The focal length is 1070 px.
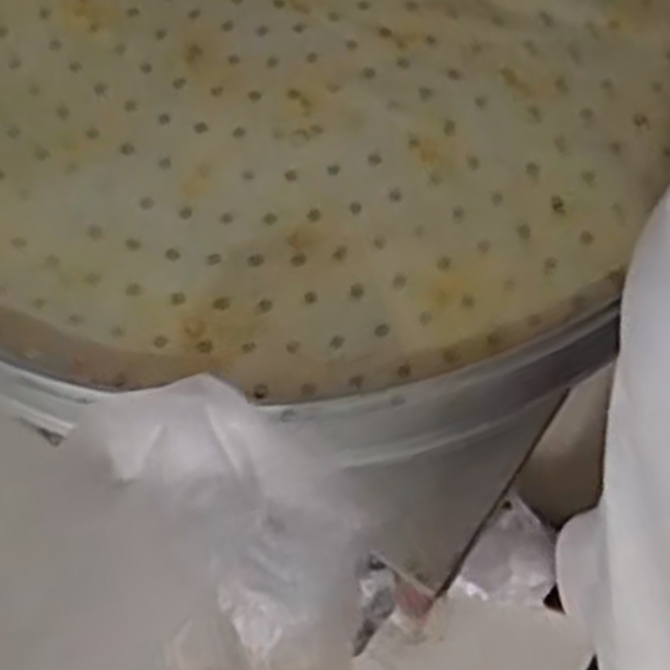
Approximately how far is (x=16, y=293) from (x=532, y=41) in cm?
33.5

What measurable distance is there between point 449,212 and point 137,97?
203 millimetres

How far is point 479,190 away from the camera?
61.2cm

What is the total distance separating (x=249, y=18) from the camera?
2.160 ft

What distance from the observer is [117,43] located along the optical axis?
0.651m

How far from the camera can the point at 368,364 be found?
1.895 feet

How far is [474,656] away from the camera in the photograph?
4.082 ft

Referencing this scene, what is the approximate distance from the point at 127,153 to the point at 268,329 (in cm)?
14.0

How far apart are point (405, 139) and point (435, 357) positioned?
136 millimetres

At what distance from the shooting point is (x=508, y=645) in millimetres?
1255

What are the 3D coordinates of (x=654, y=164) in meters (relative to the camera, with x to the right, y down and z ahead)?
(0.177, -0.096, 0.589)

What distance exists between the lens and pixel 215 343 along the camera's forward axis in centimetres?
58.8

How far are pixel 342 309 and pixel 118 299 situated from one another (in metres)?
0.127

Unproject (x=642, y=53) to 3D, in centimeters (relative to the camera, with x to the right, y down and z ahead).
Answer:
(18.2, -16.6, 61.7)

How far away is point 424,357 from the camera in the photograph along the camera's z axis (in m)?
0.576

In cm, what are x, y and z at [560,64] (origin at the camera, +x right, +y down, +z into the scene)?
(13.4, -16.1, 62.1)

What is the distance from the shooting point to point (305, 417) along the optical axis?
0.544m
